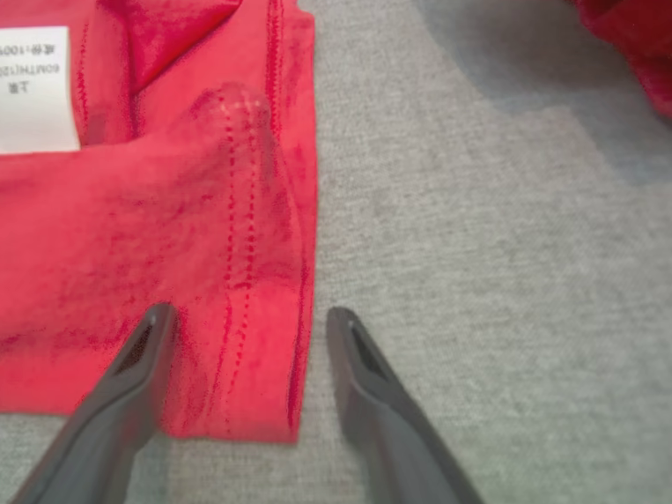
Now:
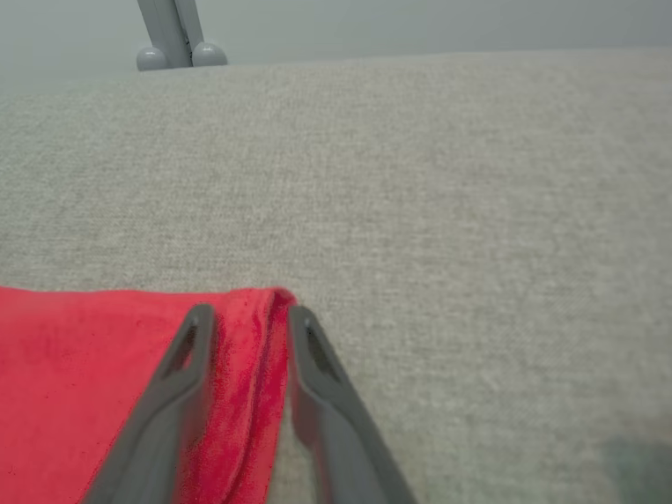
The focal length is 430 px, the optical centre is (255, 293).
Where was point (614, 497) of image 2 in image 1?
[420, 4]
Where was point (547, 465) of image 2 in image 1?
[386, 3]
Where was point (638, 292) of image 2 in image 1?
out of view
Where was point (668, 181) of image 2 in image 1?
out of view
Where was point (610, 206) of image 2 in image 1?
out of view
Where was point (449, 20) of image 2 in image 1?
out of view
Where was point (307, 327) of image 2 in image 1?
on the gripper
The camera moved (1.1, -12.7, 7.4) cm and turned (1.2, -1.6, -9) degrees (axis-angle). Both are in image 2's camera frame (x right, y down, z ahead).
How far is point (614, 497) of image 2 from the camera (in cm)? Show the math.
Match in image 1: (420, 4)
Lens distortion: too large to triangulate
Estimated depth ≈ 7.7 cm
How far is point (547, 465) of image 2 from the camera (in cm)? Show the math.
Match in image 1: (386, 3)
Lens distortion: too large to triangulate
Estimated depth ≈ 8.1 cm
